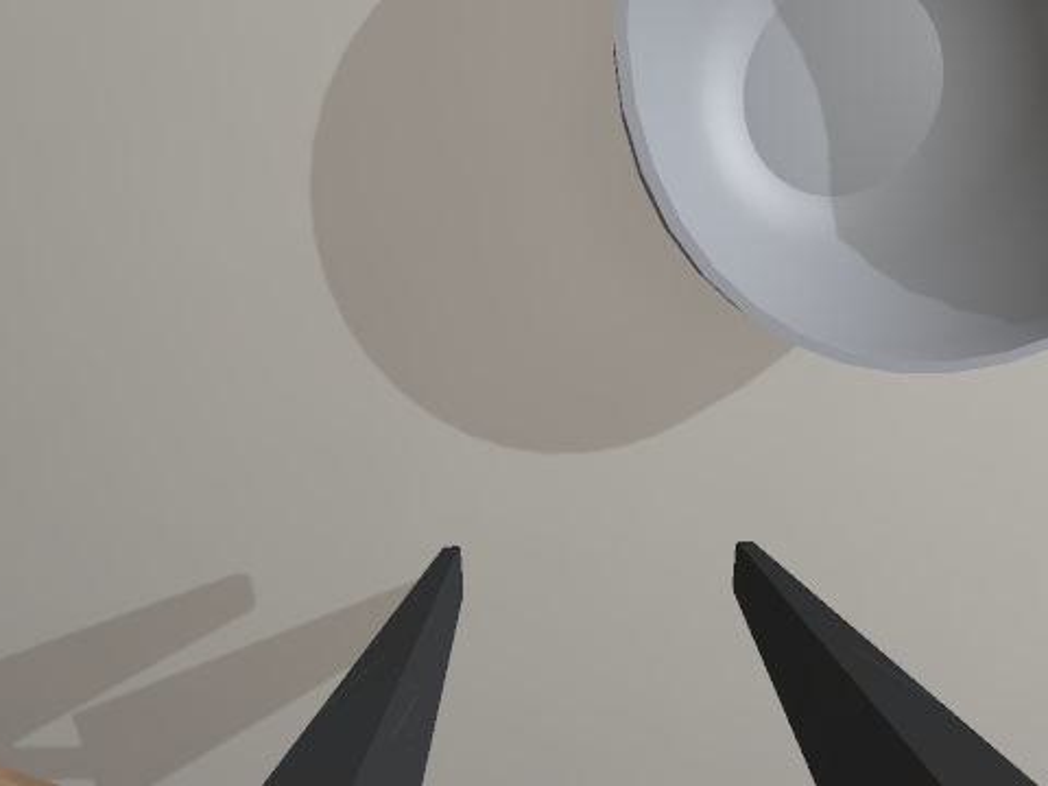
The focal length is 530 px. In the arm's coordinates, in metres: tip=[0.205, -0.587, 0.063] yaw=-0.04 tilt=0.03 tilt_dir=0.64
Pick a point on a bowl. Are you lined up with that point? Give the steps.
Bowl: at (939, 160)
Going straight down, the gripper lands at: (581, 479)
Offset right in the image ≈ 0.116 m
Offset up in the image ≈ 0.110 m
Image right, in the arm's axes = (cos(yaw), sin(yaw)) = (cos(-0.04), sin(-0.04)) = (0.999, -0.040)
Image up, in the arm's axes = (-sin(yaw), cos(yaw)) = (0.040, 0.999)
Move = offset right × image right + offset up × image up = 0.116 × (0.999, -0.040) + 0.110 × (0.040, 0.999) = (0.120, 0.105) m
Goal = tip + move = (0.205, -0.587) + (0.120, 0.105) = (0.325, -0.482) m
Length of the move = √(0.120² + 0.105²) = 0.159 m
Lined up (within 0.02 m)? 0.159 ≥ 0.02, so no
